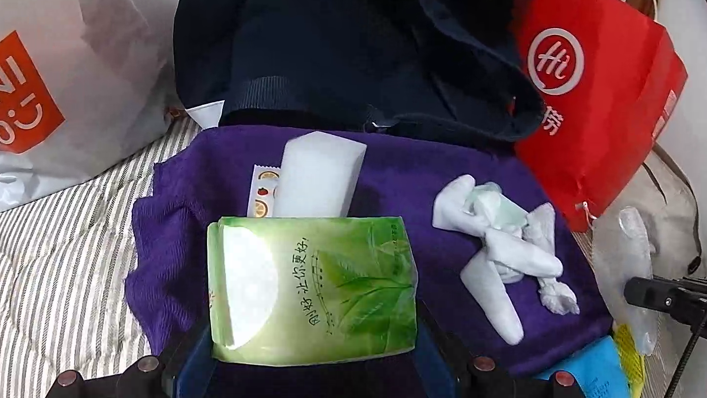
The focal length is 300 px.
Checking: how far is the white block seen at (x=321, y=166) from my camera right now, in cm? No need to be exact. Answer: 13 centimetres
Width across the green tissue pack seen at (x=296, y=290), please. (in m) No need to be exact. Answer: 0.05 metres
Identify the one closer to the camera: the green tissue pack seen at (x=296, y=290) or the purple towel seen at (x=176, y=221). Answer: the green tissue pack
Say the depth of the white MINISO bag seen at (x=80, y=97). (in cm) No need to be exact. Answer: 15 centimetres
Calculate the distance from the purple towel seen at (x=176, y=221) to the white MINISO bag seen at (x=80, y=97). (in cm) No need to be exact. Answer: 13 centimetres
